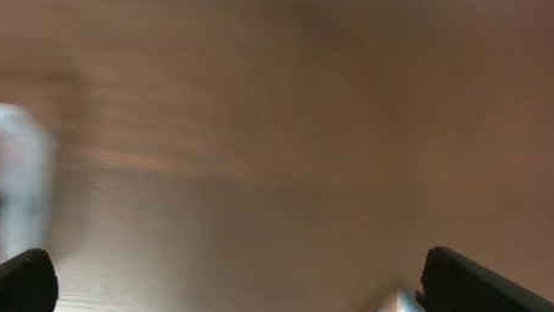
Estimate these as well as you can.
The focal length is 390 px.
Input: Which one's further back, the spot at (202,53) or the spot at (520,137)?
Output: The spot at (520,137)
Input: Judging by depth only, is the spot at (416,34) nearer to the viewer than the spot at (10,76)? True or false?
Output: False
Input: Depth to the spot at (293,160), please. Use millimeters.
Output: 443 mm
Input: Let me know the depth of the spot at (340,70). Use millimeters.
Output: 460 mm
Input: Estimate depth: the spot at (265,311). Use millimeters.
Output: 429 mm
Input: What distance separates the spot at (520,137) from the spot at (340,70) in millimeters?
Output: 234 mm
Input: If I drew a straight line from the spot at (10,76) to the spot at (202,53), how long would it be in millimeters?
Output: 211 mm
